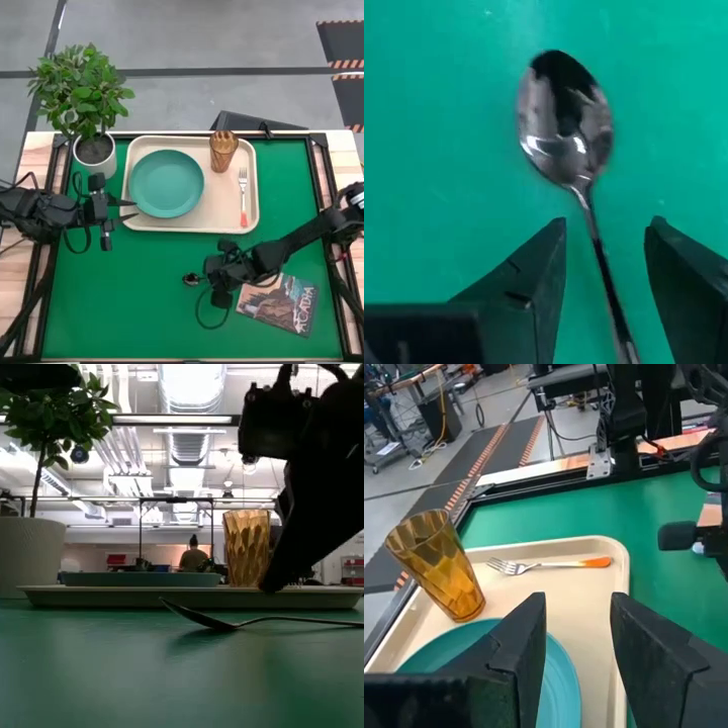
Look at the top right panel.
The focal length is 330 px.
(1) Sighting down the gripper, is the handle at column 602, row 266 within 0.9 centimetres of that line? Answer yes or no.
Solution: No
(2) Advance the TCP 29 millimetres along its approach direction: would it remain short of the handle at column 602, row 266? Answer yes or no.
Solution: No
